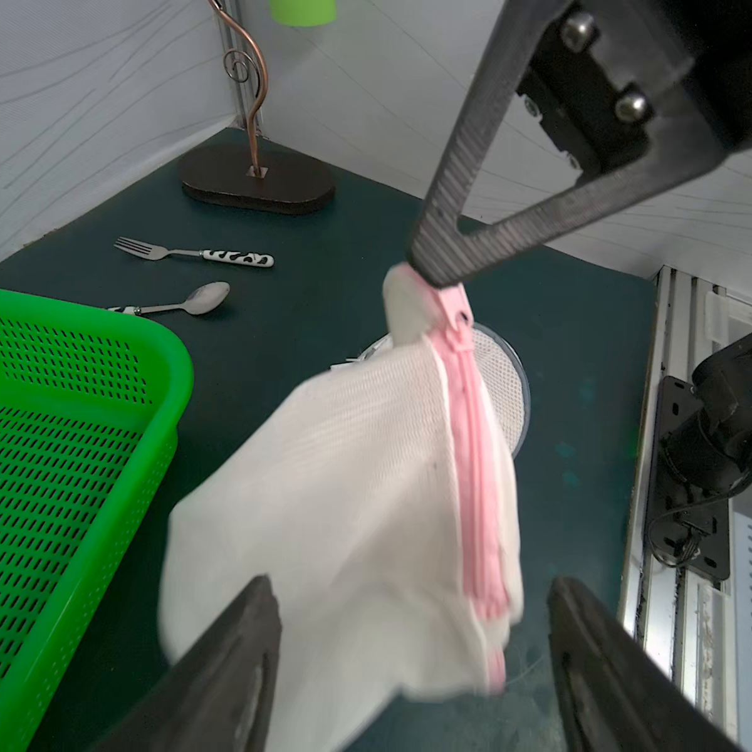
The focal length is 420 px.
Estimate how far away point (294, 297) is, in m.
0.497
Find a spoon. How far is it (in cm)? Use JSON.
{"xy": [211, 293], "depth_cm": 46.5}
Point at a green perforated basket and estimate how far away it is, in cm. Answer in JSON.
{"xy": [2, 405], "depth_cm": 37.1}
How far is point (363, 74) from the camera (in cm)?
62.4
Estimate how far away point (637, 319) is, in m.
0.547
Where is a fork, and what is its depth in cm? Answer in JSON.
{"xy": [140, 249], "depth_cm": 51.0}
